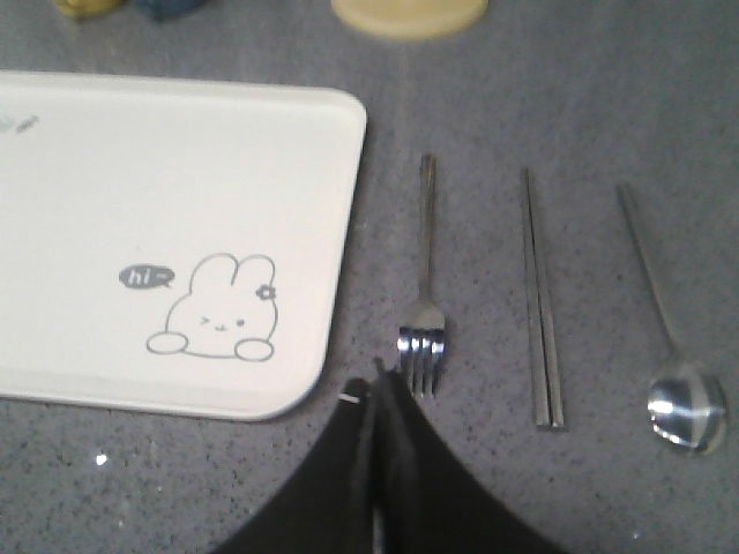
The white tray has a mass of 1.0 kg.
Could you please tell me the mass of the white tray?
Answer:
1.0 kg
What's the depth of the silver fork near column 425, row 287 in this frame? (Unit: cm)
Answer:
32.5 cm
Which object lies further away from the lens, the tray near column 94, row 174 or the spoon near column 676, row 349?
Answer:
the tray
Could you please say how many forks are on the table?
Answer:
Just one fork
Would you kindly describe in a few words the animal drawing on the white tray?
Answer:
A winking cartoon bunny
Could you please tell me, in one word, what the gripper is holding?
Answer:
Nothing
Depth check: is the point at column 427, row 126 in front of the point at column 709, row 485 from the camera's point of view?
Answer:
no
